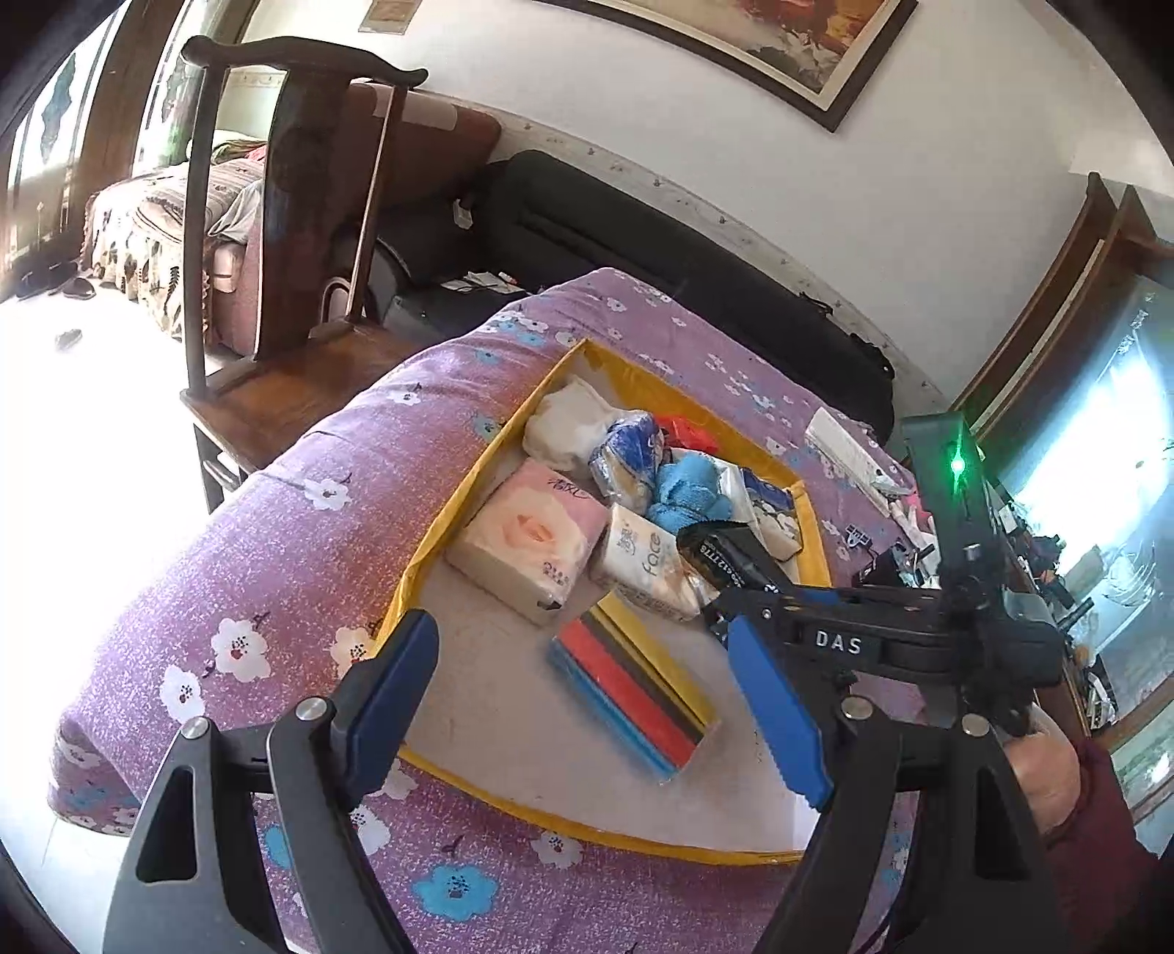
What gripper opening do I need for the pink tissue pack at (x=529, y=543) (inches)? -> Maybe 2.2 in.
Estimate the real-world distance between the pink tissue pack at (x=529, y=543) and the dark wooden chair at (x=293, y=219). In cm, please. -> Somewhere around 65.1 cm.
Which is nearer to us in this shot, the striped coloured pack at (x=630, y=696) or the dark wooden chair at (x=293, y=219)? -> Should be the striped coloured pack.
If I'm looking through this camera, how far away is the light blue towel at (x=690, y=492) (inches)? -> It's roughly 10.6 in from the lens.
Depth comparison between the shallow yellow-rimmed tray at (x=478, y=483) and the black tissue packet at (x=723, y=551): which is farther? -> My answer is the black tissue packet.
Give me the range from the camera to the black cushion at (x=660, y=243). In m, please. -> Depth: 1.427 m.
